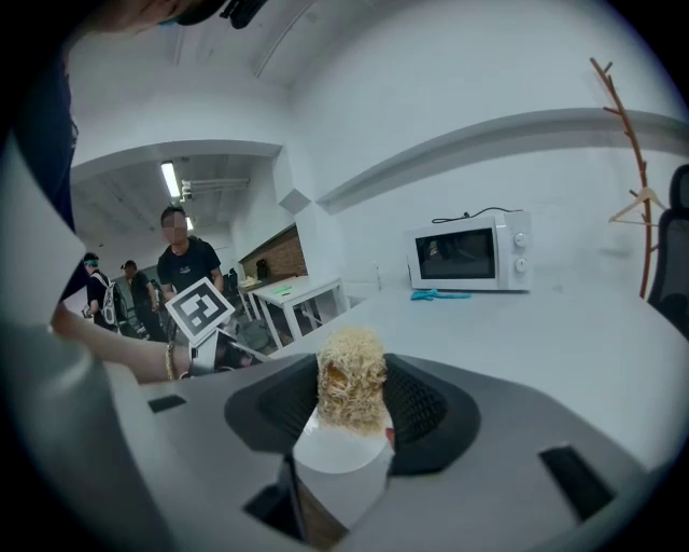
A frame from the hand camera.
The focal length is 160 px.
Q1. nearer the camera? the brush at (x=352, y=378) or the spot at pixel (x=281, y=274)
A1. brush at (x=352, y=378)

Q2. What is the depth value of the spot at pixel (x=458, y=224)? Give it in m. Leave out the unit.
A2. 0.462

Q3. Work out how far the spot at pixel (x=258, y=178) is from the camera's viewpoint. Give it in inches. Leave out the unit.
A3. 92.5

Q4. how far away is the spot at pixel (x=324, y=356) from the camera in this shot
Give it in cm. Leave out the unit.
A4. 10.1

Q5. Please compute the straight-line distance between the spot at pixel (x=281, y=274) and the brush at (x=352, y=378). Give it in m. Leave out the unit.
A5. 3.042

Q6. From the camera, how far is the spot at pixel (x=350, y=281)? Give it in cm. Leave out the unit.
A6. 118.3

